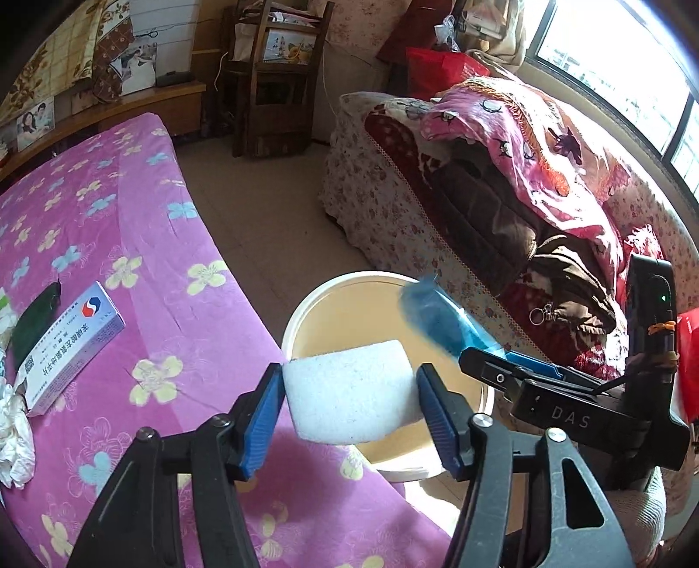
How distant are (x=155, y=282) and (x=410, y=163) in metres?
0.57

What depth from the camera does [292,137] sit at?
1.17 m

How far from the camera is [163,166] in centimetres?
27.0

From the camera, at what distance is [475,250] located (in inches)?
18.98

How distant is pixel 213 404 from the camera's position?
0.454ft

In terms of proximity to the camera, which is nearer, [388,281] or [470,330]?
[470,330]

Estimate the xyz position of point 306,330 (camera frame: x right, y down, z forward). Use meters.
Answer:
(-0.051, 0.038, 0.323)

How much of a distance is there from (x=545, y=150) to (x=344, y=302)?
1.965 ft

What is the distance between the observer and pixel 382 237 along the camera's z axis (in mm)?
758

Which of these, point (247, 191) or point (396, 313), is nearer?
point (396, 313)

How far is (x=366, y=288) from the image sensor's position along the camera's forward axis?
0.36 m

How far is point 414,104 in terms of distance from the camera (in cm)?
53.8

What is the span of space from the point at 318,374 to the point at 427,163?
57.4 centimetres

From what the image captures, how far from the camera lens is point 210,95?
40.70 inches

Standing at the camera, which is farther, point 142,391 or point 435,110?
point 435,110

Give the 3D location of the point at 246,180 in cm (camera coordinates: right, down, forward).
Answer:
(-44.7, -52.5, 103.3)

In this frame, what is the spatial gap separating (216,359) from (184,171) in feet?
4.11

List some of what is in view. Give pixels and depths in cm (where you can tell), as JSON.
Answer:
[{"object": "round cream plastic bin", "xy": [345, 302], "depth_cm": 36.0}, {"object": "white rectangular foam block", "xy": [350, 391], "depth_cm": 10.7}, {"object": "dark green flat packet", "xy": [37, 319]}, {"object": "purple flowered tablecloth", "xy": [144, 245], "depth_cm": 19.0}]
